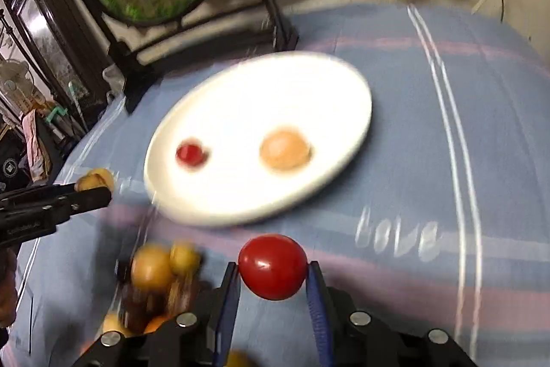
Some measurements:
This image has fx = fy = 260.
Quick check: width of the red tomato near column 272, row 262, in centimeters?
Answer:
3.1 centimetres
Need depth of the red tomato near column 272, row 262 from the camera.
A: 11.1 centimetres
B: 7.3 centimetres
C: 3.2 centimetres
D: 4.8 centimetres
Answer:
A
